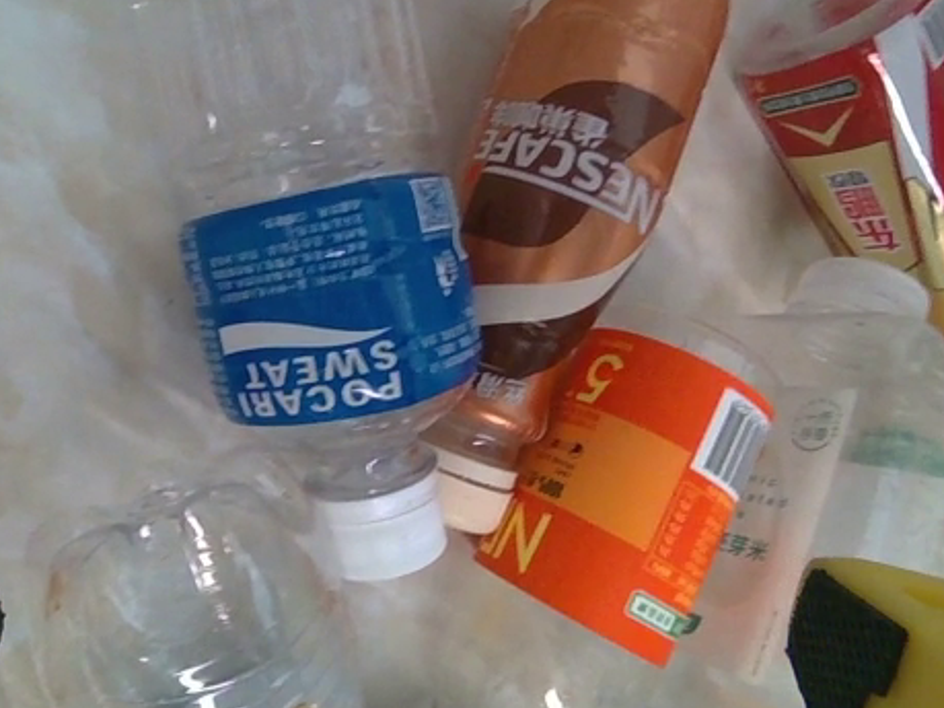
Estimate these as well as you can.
Which way would a fan aimed from the white-capped blue-labelled bottle seen at x=323, y=250 at the brown Nescafe bottle seen at x=589, y=114 push the air, right or left as seen by the camera?
right
If I crop a thin strip at a time from the right side, which of the brown Nescafe bottle seen at x=589, y=114 or the white-capped blue-labelled bottle seen at x=323, y=250 stays in the picture longer?
the white-capped blue-labelled bottle
